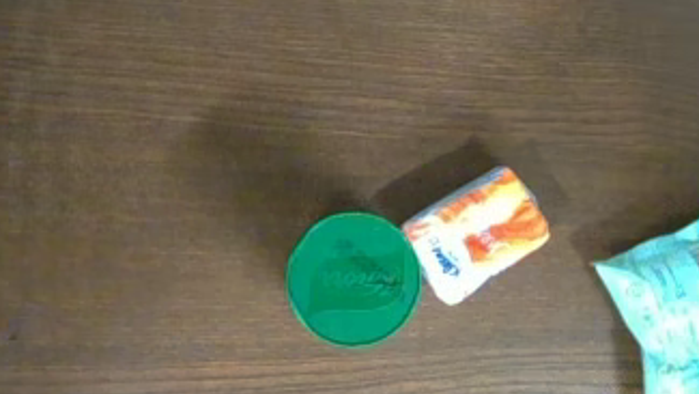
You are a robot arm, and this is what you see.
Checking: how far is the green packet from my camera right now? Round it. Write numbers in words. -> Forty-two centimetres
what depth is the green container at
Round it. Write numbers in words. -> Thirty-four centimetres
Before I do anything, I need to know how wide the green container is. Round it. Write numbers in words. -> Six centimetres
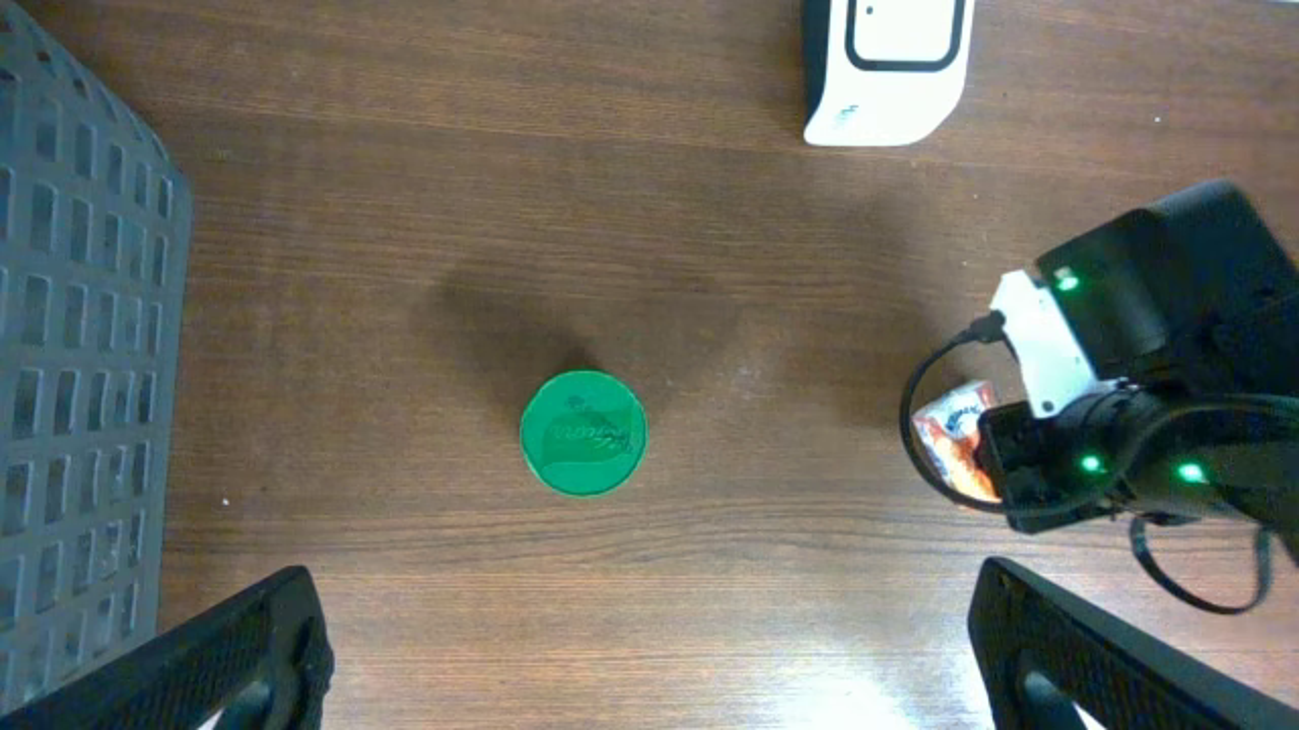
Checking: how far is the green container from my camera right now? Round it. Write numbers in words. -> Thirty-four centimetres
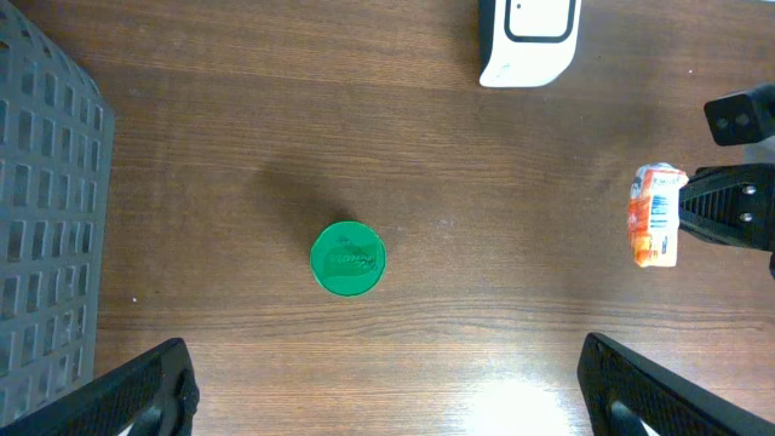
Checking: how far is the green container from my camera right now? Round it. Write numbers in words. -> Thirty-four centimetres
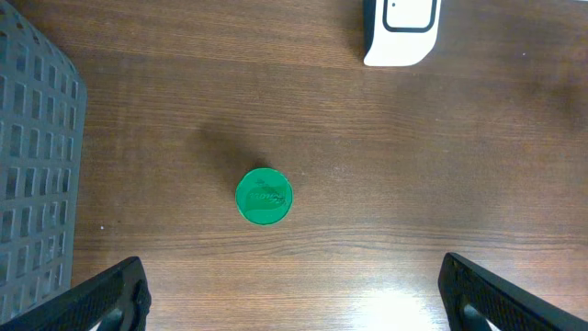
Checking: how far is the green container from my camera right now? Round it. Write numbers in words. -> Thirty-four centimetres
